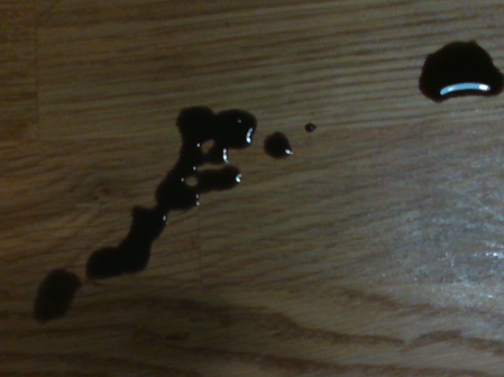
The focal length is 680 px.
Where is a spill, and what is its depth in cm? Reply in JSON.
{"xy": [461, 69], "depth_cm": 20.9}
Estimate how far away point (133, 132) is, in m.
0.208
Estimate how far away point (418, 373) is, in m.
0.205
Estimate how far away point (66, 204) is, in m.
0.207
